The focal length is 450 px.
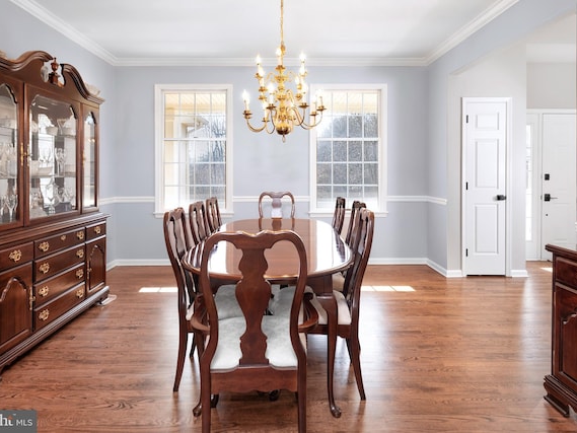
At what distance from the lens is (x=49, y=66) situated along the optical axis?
4.06 m

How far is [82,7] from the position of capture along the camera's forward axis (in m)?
4.09

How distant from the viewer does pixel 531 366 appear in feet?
9.12

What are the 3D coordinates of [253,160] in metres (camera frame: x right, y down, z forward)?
(-0.46, -0.73, 5.94)

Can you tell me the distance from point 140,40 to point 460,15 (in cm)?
338

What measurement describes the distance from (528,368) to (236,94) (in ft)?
14.9

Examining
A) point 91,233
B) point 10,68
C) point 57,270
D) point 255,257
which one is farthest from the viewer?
point 91,233

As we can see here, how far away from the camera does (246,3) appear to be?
4022 millimetres

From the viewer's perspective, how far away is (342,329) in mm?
2278

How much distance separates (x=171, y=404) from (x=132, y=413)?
193 millimetres

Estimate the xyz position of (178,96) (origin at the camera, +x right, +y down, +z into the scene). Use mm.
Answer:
(-1455, -1590, 6032)

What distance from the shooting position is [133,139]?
233 inches

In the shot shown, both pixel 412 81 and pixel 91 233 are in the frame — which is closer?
pixel 91 233

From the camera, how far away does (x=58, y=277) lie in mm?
3326

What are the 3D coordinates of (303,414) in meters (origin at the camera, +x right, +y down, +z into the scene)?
(0.06, 0.82, 1.88)

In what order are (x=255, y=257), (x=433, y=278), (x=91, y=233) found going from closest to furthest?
(x=255, y=257) → (x=91, y=233) → (x=433, y=278)

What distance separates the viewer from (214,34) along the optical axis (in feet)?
16.1

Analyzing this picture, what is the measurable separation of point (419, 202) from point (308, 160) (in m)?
1.58

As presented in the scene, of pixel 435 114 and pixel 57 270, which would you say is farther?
pixel 435 114

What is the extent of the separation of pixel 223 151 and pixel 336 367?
12.8 feet

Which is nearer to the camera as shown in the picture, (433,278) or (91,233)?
(91,233)

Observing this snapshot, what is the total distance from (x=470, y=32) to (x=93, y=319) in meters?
4.48

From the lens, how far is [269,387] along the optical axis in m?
1.84
